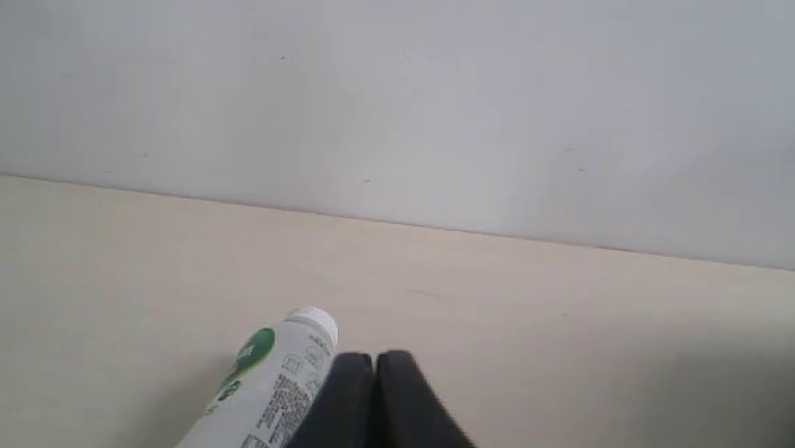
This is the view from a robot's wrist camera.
the bottle @ (253, 439) fingertip range:
22.4 centimetres
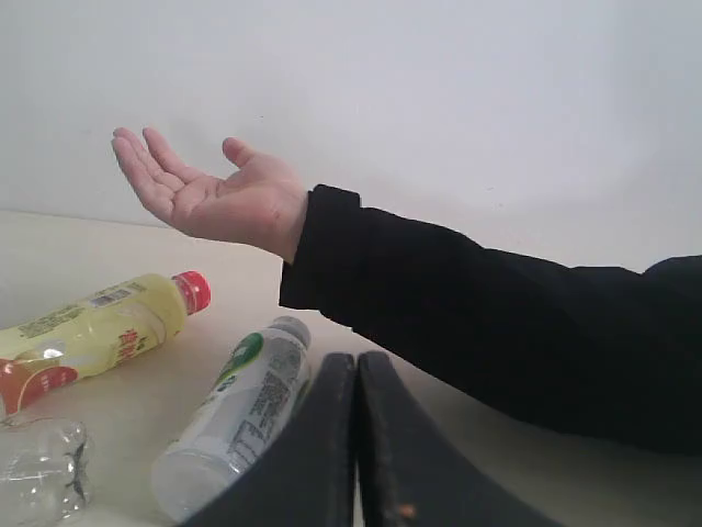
the black sleeve @ (462, 317) fingertip range:
22.2 centimetres
